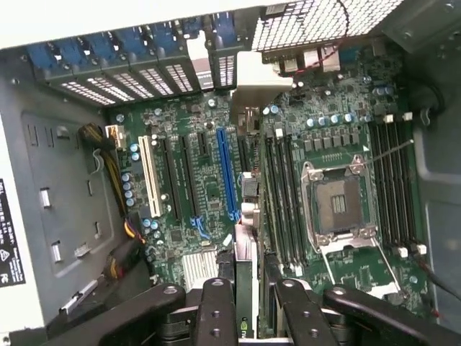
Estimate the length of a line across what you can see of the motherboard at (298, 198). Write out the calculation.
Real size ≈ 30.6 cm
Edge pixels: (142, 228), (415, 177)
Size in the image = √((415 - 142)² + (228 - 177)²) = 278 px
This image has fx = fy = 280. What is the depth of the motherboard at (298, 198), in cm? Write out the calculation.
Distance from the camera = focal length · real size / size in the image = 280 · 30.6 / 278 = 30.8 cm
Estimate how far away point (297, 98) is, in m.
0.29
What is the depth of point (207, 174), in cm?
30.9
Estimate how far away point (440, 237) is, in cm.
29.2
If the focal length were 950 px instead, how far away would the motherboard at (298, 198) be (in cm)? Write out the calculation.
Distance from the camera = focal length · real size / size in the image = 950 · 30.6 / 278 = 104.6 cm
